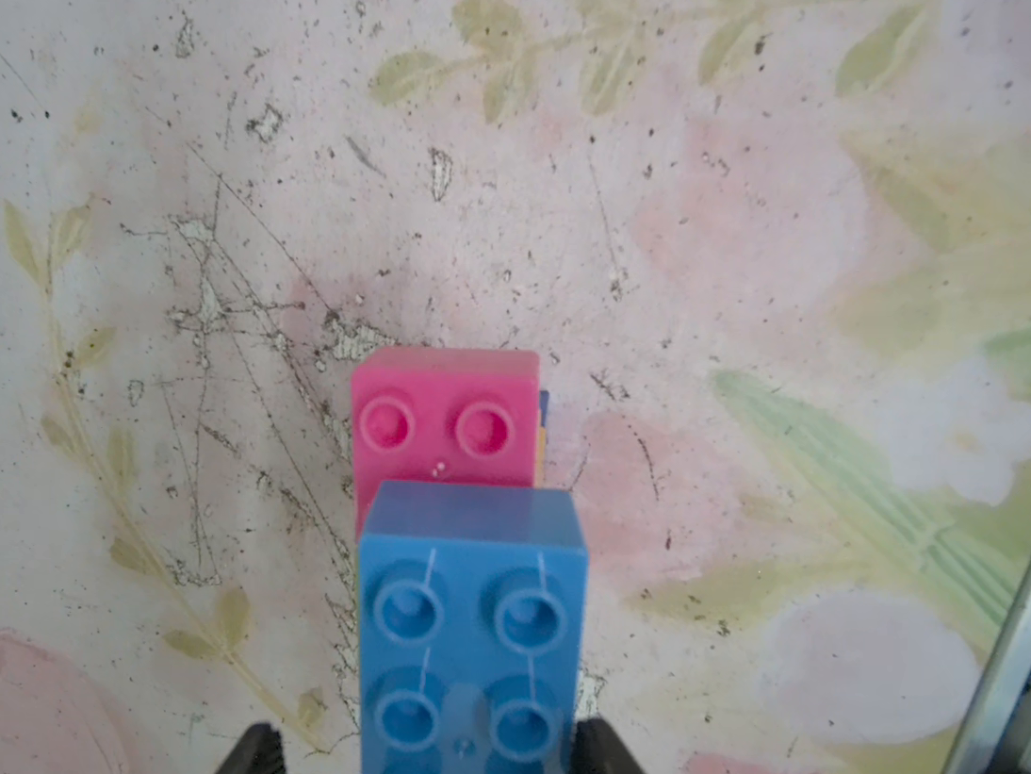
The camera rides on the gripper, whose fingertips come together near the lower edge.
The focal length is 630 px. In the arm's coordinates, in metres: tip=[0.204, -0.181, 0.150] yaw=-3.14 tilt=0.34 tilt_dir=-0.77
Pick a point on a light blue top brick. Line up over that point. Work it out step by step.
Light blue top brick: pixel (473, 714)
Spot straight below the gripper: (428, 761)
Gap right in the image: about 0.007 m
Gap up in the image: about 0.009 m
Image right, in the arm's axes = (cos(yaw), sin(yaw)) = (cos(-3.14), sin(-3.14)) = (-1.000, -0.002)
Image up, in the arm's axes = (-sin(yaw), cos(yaw)) = (0.002, -1.000)
Move = gap right * image right + gap up * image up = 0.007 * (-1.000, -0.002) + 0.009 * (0.002, -1.000) = (-0.007, -0.009) m
New position = tip + move = (0.204, -0.181) + (-0.007, -0.009) = (0.197, -0.190) m
Length of the move = sqrt((-0.007)^2 + (-0.009)^2) = 0.011 m
Lined up already (within 0.02 m)? 0.011 < 0.02, so yes
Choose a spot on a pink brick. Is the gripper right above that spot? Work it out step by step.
Pink brick: pixel (448, 423)
Spot straight below the gripper: (428, 761)
Gap right in the image: about -0.002 m
Gap up in the image: about 0.044 m
Image right, in the arm's axes = (cos(yaw), sin(yaw)) = (cos(-3.14), sin(-3.14)) = (-1.000, -0.002)
Image up, in the arm's axes = (-sin(yaw), cos(yaw)) = (0.002, -1.000)
Move = gap right * image right + gap up * image up = -0.002 * (-1.000, -0.002) + 0.044 * (0.002, -1.000) = (0.002, -0.044) m
New position = tip + move = (0.204, -0.181) + (0.002, -0.044) = (0.206, -0.225) m
Length of the move = sqrt(0.002^2 + (-0.044)^2) = 0.044 m
Lined up (within 0.02 m)? 0.044 >= 0.02, so no
